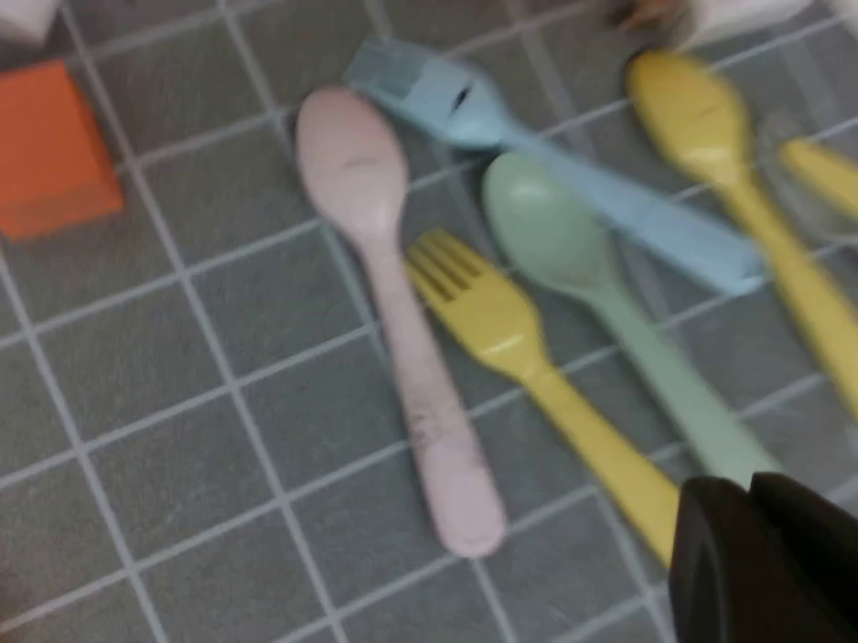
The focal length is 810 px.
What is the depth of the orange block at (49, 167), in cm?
24.7
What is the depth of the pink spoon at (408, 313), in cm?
27.8
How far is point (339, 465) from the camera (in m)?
0.268
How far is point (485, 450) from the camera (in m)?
0.278
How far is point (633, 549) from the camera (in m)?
0.282
